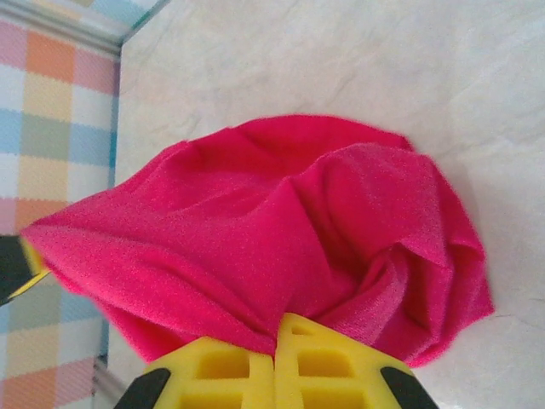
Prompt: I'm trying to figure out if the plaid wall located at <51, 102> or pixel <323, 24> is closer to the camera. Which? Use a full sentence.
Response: Depth-wise, of the plaid wall located at <51, 102> and pixel <323, 24>, the nearer is pixel <323, 24>.

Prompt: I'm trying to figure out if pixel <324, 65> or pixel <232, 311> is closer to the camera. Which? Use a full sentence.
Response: Depth-wise, of pixel <324, 65> and pixel <232, 311>, the nearer is pixel <232, 311>.

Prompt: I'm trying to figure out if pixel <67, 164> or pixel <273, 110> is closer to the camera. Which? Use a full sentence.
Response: Depth-wise, of pixel <67, 164> and pixel <273, 110>, the nearer is pixel <273, 110>.

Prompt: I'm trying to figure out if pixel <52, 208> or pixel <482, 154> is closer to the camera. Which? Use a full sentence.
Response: Depth-wise, of pixel <52, 208> and pixel <482, 154>, the nearer is pixel <482, 154>.

